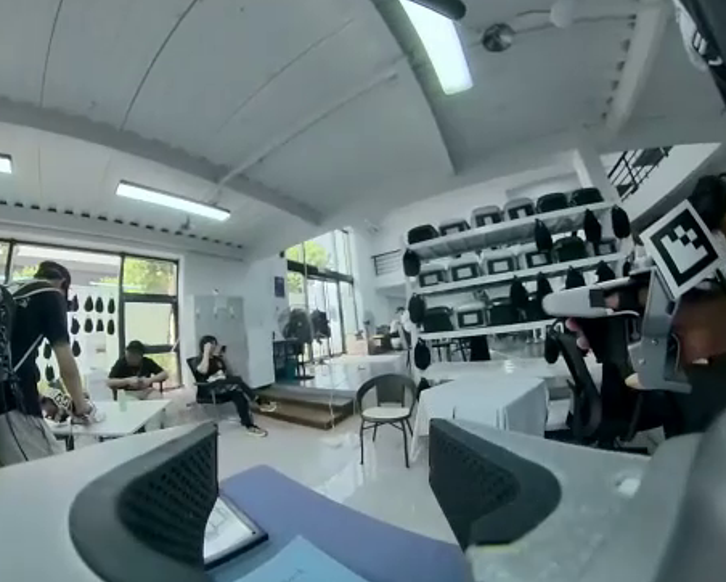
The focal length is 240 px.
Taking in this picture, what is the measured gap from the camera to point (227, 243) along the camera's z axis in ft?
12.95

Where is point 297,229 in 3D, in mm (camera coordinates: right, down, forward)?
(-996, -972, 3630)

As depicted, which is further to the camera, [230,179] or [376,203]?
[376,203]

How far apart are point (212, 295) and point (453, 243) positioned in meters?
3.29

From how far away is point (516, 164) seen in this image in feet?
7.79

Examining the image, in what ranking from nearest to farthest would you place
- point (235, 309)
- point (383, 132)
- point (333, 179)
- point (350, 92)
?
point (350, 92) < point (383, 132) < point (333, 179) < point (235, 309)

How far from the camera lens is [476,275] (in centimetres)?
216.3

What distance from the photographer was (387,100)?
5.565 feet

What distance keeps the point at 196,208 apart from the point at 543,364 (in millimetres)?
3605

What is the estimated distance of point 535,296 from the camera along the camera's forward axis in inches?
73.23

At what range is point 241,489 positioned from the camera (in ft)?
1.39

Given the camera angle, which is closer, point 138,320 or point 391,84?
point 391,84

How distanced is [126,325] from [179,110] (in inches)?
119.91

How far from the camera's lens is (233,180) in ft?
7.30

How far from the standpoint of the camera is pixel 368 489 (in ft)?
4.81

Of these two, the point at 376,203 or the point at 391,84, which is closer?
the point at 391,84

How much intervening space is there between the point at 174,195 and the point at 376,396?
2739mm

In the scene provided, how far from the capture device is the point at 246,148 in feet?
6.31

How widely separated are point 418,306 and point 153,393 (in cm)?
297.2

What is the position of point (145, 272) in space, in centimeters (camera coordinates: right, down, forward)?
(-330.4, -32.3, 286.6)

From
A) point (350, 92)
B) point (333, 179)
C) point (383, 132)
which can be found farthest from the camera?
point (333, 179)

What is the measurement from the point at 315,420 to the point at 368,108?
318.3 centimetres

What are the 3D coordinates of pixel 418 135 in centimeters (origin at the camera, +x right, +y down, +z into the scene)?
(56.2, -149.4, 214.7)
